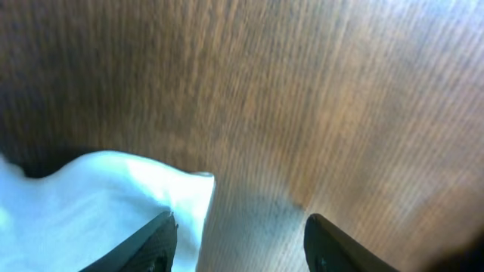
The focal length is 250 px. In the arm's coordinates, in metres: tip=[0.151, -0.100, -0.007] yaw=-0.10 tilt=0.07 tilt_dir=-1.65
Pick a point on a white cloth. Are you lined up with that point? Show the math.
White cloth: at (72, 211)
Spot straight below the gripper: (239, 211)
Offset right in the image ≈ -0.064 m
Offset up in the image ≈ 0.006 m
Image right, in the arm's axes = (cos(yaw), sin(yaw)) = (cos(-0.10), sin(-0.10)) = (0.995, -0.100)
Image up, in the arm's axes = (-sin(yaw), cos(yaw)) = (0.100, 0.995)
Move = offset right × image right + offset up × image up = -0.064 × (0.995, -0.100) + 0.006 × (0.100, 0.995) = (-0.063, 0.012) m
New position = tip + move = (0.151, -0.100) + (-0.063, 0.012) = (0.088, -0.088) m
Distance to move = √((-0.063)² + 0.012²) = 0.064 m
Lined up (within 0.02 m)? 0.064 ≥ 0.02, so no
